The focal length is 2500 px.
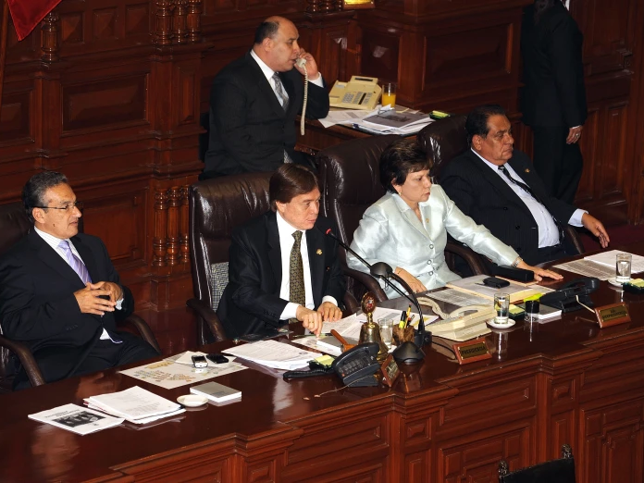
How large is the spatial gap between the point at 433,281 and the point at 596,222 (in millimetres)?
1337

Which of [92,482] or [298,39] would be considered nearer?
[92,482]

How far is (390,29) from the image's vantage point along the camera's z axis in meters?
14.4

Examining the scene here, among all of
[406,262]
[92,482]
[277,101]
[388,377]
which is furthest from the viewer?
[277,101]

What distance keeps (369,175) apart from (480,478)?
9.80 feet

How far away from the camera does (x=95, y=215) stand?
41.3ft

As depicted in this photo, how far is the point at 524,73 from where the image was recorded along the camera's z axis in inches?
599

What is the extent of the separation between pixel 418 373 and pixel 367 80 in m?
6.15

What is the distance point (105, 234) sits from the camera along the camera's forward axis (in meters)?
12.7

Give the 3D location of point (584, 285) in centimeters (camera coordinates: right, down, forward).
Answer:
(100, 17, 958)

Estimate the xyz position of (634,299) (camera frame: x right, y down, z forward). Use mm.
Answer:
(1211, 224, 9703)

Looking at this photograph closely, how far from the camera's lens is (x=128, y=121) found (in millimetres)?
12555

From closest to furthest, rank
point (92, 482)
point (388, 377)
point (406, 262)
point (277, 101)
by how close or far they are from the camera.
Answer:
1. point (92, 482)
2. point (388, 377)
3. point (406, 262)
4. point (277, 101)

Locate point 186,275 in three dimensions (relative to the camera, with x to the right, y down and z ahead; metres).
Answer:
(-0.72, 0.18, 13.37)

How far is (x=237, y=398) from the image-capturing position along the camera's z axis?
7.62 metres

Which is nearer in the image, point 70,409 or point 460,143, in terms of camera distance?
point 70,409

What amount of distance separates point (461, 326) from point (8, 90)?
142 inches

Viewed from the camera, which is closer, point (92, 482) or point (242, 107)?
point (92, 482)

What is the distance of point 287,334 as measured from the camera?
8797 millimetres

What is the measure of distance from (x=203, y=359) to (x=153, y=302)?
5.18 metres

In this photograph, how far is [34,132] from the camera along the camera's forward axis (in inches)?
469

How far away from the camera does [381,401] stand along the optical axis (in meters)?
7.74

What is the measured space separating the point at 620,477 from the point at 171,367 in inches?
79.0
